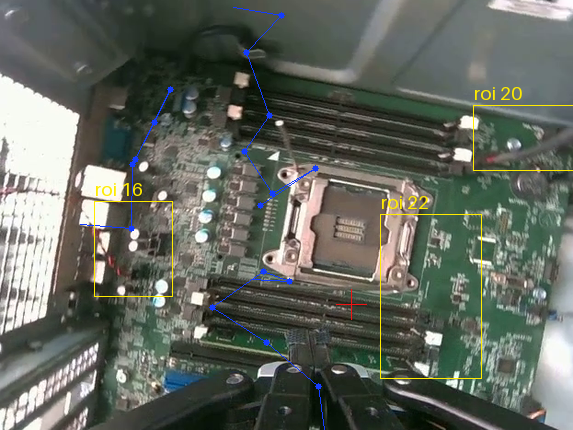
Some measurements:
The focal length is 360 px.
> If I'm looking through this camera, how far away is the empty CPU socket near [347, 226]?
It's roughly 23.7 centimetres from the lens.
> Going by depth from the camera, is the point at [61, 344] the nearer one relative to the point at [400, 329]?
Yep.
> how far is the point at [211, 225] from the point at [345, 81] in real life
Looks like 12.8 centimetres.
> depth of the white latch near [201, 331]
I'd estimate 21.8 centimetres.
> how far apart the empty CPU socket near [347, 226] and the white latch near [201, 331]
Close to 11.2 centimetres.
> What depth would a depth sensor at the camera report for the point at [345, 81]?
About 23.6 centimetres.
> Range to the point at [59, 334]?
Approximately 20.3 centimetres.
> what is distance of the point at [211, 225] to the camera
23.7 centimetres from the camera.
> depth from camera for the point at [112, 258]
Estimated at 22.9 centimetres.
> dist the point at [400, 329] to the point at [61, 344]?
Roughly 20.1 centimetres.
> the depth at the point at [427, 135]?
I'd say 23.7 centimetres.
